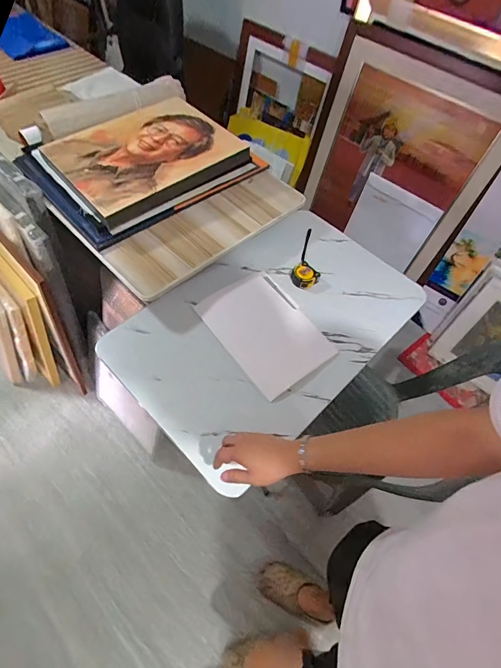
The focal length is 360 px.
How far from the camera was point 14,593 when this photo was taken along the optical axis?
1.15 metres

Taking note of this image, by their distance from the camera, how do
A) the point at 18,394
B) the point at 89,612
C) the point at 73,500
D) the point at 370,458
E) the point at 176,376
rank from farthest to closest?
1. the point at 18,394
2. the point at 73,500
3. the point at 89,612
4. the point at 176,376
5. the point at 370,458

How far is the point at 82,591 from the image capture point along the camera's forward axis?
116.1 cm

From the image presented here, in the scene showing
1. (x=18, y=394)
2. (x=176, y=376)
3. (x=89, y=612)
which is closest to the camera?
(x=176, y=376)

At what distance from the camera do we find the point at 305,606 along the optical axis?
3.724ft

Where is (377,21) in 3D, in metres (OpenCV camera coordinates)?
(0.528, -1.296, 1.511)

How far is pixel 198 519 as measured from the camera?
4.187 ft

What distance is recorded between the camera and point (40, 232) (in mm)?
1023

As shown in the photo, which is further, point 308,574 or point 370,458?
point 308,574

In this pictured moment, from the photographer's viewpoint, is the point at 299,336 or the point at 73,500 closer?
the point at 299,336

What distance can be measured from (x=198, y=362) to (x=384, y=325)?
498 mm

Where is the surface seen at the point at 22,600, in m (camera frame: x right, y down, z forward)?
(-0.709, 0.832, 1.137)

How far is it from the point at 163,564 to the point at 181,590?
98mm

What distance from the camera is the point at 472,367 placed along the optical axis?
0.92 m

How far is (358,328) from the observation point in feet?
3.13

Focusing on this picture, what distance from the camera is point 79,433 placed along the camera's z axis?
1416 mm

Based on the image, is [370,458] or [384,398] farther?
[384,398]

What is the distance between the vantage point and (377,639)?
0.40 meters

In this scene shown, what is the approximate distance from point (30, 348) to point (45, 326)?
0.19 meters

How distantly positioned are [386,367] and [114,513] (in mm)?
1268

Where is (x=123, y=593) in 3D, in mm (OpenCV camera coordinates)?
(-404, 823, 1159)

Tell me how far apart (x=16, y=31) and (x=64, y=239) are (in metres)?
1.39

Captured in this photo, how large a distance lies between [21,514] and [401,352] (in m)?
1.66
